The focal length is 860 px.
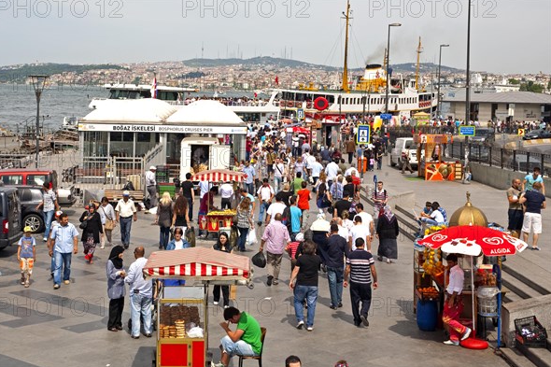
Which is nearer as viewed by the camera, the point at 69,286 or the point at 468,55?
the point at 69,286

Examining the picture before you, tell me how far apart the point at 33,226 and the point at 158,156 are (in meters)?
9.94

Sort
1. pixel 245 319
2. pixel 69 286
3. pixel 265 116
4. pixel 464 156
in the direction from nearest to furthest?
pixel 245 319 < pixel 69 286 < pixel 464 156 < pixel 265 116

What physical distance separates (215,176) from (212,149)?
9.18 metres

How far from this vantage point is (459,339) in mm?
12327

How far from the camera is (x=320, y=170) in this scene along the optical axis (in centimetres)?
2916

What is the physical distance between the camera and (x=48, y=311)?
46.5ft

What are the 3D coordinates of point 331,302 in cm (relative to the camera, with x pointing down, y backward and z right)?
(206, -1495, 96)

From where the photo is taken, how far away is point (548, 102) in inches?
3053

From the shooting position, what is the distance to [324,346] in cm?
1221

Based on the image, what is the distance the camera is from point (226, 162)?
31.1 meters

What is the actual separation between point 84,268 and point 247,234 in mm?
3976

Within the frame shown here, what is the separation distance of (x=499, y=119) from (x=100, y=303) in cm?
6586

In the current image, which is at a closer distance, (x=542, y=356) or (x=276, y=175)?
(x=542, y=356)

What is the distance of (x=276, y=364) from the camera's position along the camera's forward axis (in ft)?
37.1

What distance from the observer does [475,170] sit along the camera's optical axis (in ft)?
117

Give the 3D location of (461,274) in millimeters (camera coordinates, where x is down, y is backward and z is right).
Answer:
(1295, -12335, 2663)

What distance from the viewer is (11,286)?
16.1m

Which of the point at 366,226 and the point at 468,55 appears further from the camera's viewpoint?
the point at 468,55

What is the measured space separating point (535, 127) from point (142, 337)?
6237 cm

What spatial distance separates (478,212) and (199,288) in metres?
4.77

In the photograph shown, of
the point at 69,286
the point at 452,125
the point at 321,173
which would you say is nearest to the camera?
the point at 69,286

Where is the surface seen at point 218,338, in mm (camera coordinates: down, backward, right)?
(2262, -12585, -838)
